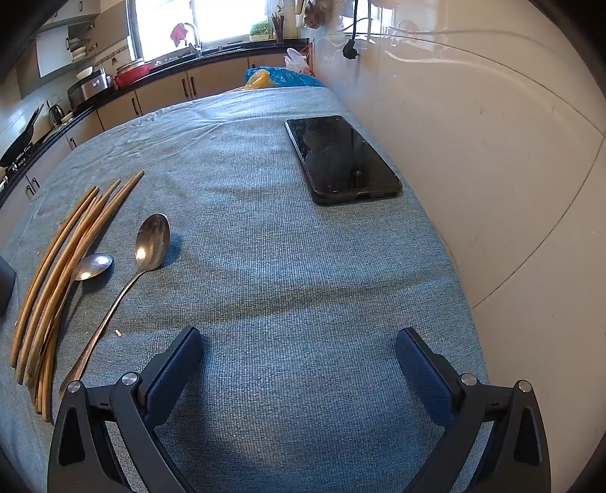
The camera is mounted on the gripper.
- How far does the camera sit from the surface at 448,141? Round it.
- Roughly 9 in.
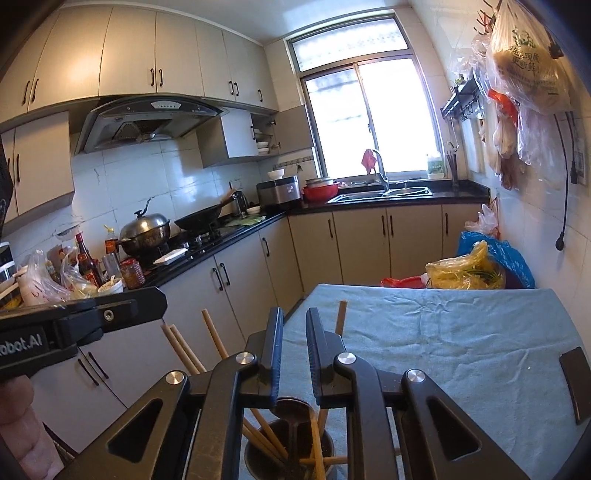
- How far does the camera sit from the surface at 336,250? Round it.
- Roughly 64 in.
